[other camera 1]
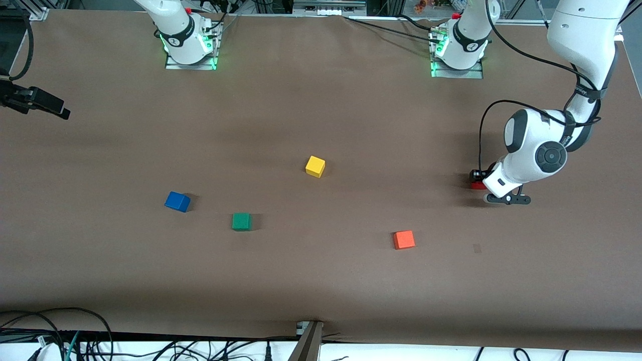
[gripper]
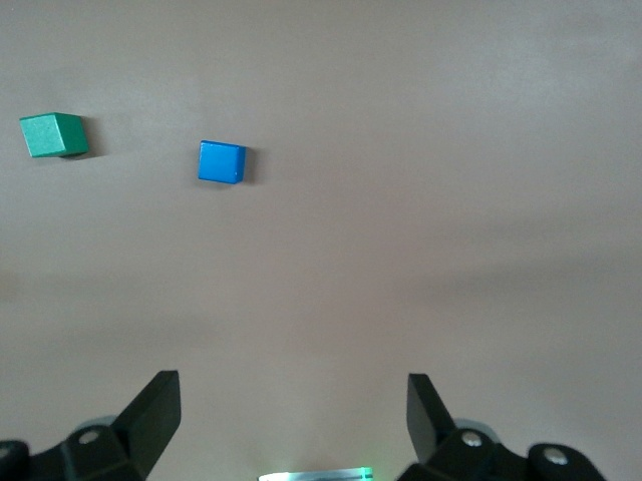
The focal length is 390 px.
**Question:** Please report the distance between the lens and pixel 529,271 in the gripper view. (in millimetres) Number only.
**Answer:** 567

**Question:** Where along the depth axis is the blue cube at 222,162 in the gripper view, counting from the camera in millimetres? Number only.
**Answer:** 496

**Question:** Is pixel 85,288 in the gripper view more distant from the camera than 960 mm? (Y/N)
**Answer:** N

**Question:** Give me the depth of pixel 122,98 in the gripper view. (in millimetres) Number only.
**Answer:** 523

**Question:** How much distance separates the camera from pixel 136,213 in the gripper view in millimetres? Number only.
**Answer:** 559

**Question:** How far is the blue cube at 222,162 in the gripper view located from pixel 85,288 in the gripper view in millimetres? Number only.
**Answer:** 303

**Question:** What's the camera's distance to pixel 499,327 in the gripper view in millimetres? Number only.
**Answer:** 588

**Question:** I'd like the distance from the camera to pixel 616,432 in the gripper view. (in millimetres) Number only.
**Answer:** 626

